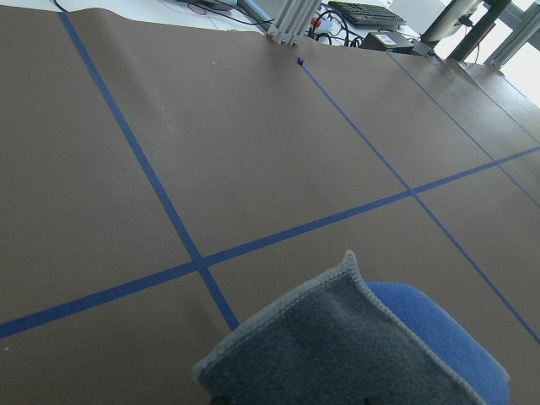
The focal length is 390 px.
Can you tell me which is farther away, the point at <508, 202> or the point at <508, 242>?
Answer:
the point at <508, 202>
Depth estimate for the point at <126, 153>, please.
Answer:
It's 41 centimeters away.
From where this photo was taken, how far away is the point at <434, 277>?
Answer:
The depth is 52 centimeters.
